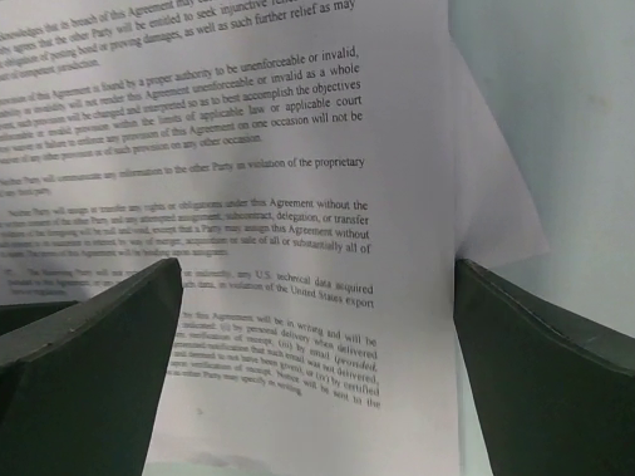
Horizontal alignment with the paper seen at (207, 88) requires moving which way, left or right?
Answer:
Left, as far as I can tell.
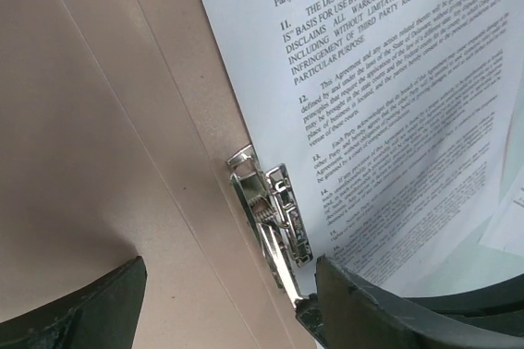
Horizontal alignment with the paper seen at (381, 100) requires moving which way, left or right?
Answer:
Right, as far as I can tell.
